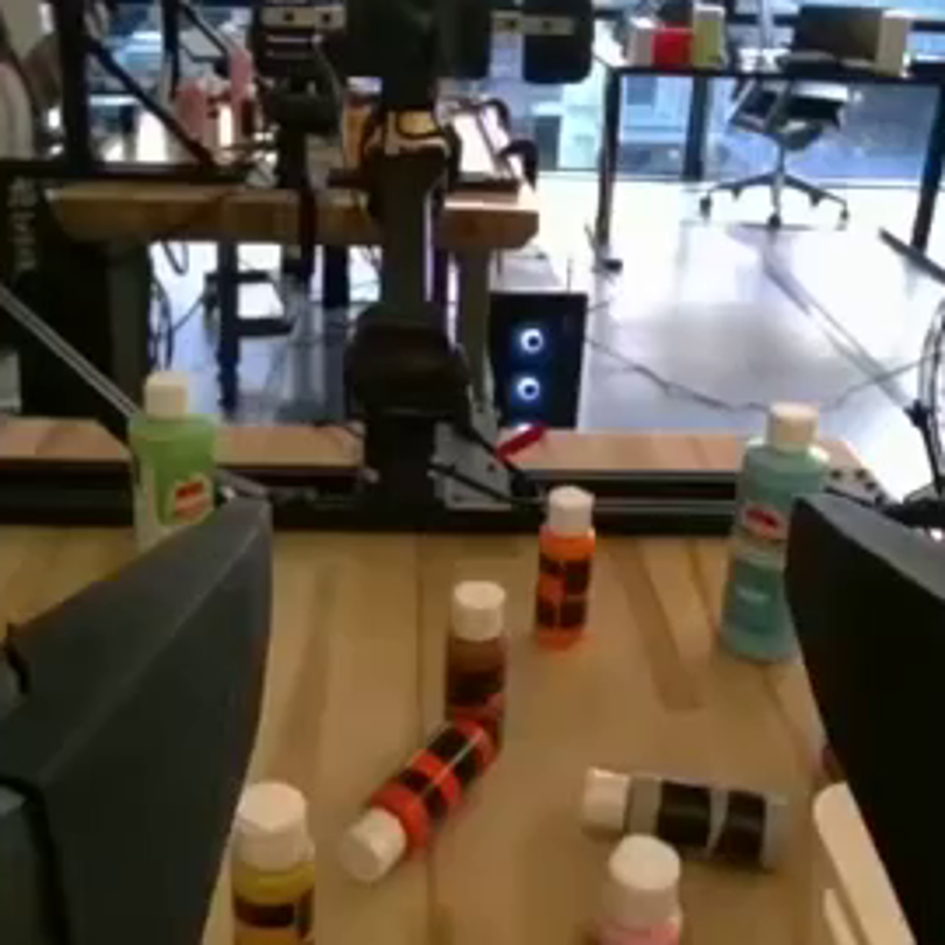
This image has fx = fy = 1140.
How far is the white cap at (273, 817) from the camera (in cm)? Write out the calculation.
Real size: about 3.2 cm
Edge pixels: (273, 782), (273, 869)
Size in the image = 869 - 782 = 87 px
Distance from the camera = focal length * real size / size in the image = 1140 * 3.2 / 87 = 41.9 cm
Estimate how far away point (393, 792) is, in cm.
55.0
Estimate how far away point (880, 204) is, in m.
4.744
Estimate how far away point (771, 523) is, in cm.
68.4
